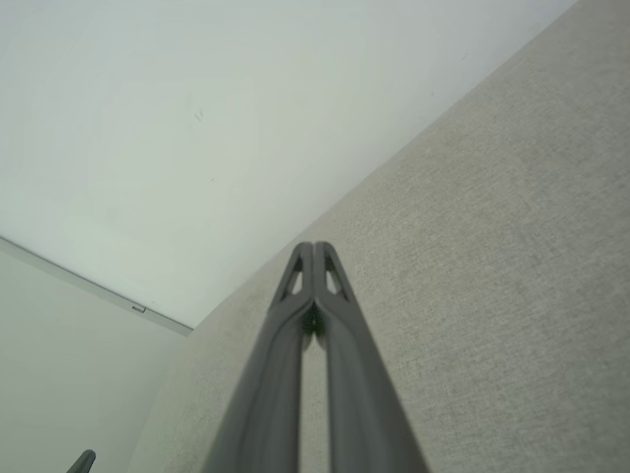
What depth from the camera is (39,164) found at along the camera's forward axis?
71.0cm

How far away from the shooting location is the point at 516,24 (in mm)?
475

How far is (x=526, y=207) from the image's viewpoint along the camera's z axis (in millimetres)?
223

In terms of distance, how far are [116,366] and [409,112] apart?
0.960m

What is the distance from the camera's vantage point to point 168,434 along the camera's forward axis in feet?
1.592

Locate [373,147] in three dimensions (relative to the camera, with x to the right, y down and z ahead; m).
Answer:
(0.109, -0.169, 0.616)

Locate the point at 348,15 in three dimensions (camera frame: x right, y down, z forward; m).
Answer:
(0.051, -0.338, 0.490)

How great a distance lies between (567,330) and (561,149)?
0.431 ft

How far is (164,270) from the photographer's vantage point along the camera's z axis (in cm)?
89.0

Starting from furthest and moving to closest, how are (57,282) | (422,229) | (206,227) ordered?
1. (57,282)
2. (206,227)
3. (422,229)

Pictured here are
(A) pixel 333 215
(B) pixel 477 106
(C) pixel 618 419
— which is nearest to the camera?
(C) pixel 618 419

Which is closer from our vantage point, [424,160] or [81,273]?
[424,160]

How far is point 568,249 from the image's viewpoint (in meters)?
0.187

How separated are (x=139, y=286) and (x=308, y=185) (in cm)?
62.1

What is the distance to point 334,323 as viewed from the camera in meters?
0.073

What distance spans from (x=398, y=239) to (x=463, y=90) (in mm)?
374

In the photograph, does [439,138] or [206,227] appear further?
[206,227]

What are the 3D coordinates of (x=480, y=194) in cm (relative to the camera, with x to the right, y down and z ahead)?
(13.2, -3.4, 26.1)

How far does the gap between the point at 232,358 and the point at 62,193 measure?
0.636m

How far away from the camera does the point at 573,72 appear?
261 millimetres

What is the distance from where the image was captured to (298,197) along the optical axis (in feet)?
2.297

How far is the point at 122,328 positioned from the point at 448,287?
99.1 centimetres

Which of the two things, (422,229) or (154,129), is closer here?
(422,229)
